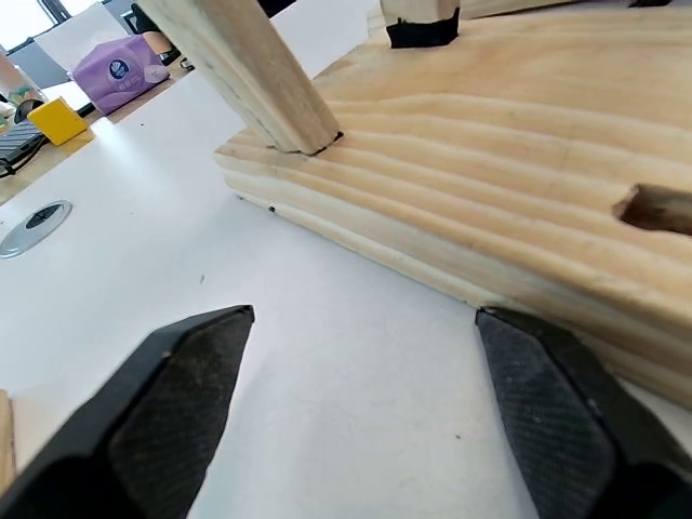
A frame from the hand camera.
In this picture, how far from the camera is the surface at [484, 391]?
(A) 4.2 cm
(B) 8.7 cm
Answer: B
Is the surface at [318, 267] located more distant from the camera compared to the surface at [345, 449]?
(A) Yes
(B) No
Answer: A
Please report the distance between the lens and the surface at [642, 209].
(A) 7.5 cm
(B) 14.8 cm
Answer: A
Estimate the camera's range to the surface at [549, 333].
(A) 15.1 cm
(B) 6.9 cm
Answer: B
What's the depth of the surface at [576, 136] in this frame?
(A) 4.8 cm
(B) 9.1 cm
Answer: B
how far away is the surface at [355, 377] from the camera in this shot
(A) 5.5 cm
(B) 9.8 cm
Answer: B
